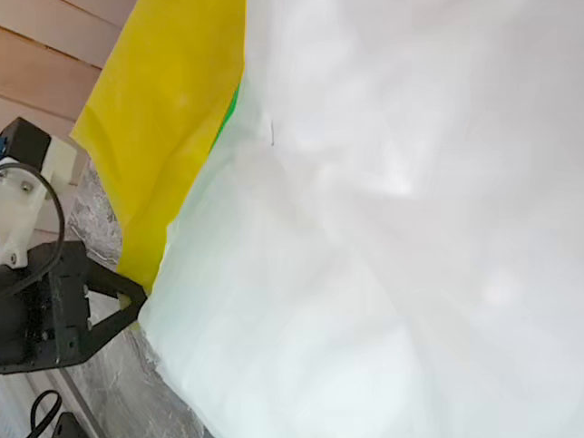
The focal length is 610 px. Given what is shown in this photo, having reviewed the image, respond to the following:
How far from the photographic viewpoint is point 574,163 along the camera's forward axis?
181mm

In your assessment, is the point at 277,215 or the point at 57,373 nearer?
the point at 277,215

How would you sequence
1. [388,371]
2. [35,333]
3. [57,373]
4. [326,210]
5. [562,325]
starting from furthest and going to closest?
[57,373] > [35,333] > [326,210] > [388,371] > [562,325]

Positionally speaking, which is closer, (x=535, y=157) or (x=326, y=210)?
(x=535, y=157)

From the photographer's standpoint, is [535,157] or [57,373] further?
[57,373]

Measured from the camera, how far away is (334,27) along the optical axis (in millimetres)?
240

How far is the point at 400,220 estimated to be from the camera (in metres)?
0.22

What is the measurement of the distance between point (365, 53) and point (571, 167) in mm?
81

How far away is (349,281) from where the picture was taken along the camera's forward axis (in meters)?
0.24

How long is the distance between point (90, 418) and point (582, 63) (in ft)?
1.70

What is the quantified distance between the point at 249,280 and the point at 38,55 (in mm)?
482

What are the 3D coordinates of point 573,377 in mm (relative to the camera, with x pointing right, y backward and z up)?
(72, -179, -39)

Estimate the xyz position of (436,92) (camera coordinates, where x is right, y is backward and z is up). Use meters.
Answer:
(0.044, -0.209, 0.038)

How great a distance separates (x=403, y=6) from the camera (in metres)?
0.22

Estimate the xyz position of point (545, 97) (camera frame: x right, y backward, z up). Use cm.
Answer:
(6.8, -18.6, 3.2)

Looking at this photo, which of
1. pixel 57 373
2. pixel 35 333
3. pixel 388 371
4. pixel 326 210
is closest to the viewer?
pixel 388 371

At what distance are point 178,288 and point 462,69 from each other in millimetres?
184

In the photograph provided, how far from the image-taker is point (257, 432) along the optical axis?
0.851 feet

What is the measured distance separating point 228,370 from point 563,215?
156 millimetres

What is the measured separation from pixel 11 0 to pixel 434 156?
54.7 cm

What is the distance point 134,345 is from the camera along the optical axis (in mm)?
535

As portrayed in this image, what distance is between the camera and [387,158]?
0.739 feet

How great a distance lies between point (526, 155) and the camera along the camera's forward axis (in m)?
0.19
